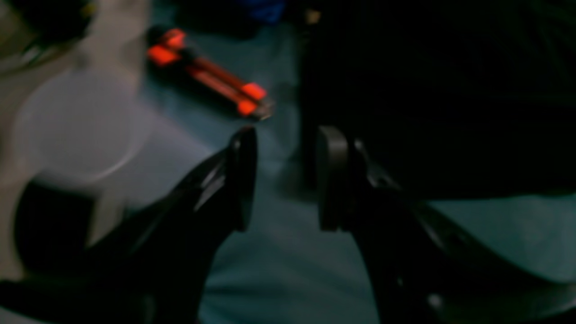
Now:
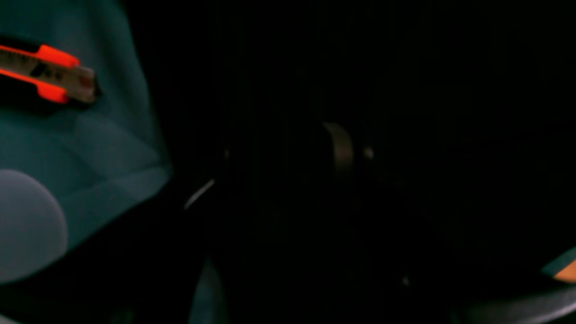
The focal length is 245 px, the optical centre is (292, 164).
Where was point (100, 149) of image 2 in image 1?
[257, 144]
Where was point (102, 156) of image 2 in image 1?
[257, 149]
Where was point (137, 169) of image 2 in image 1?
[274, 162]
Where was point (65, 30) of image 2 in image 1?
[260, 80]
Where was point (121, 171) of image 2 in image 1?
[264, 160]
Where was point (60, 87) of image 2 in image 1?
[251, 107]
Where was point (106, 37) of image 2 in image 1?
[280, 89]
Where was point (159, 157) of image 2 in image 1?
[289, 158]
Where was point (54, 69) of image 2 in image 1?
[251, 97]
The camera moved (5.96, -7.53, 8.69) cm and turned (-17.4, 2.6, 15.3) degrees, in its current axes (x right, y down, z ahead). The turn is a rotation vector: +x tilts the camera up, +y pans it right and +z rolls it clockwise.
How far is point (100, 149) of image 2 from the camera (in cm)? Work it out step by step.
In image 1: (257, 144)
Lens distortion: small
With the camera's turn undone = (257, 144) rotated by (17.4, -2.6, -15.3) degrees = (228, 78)
Disparity in x = 228 - 100 = 128 px
Pixels from centre = 228 - 292 = -64 px
Depth = (focal length · move right - pixels from centre · move ahead) / disparity = (245 · 5.96 - (-64) · 8.69) / 128 = (1460.2 - (-556.16)) / 128 = 2016.36 / 128 = 15.8 cm
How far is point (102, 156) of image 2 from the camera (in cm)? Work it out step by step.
In image 1: (257, 149)
Lens distortion: small
With the camera's turn undone = (257, 149) rotated by (17.4, -2.6, -15.3) degrees = (230, 83)
Disparity in x = 230 - 102 = 128 px
Pixels from centre = 230 - 292 = -62 px
Depth = (focal length · move right - pixels from centre · move ahead) / disparity = (245 · 5.96 - (-62) · 8.69) / 128 = (1460.2 - (-538.78)) / 128 = 1998.98 / 128 = 15.6 cm
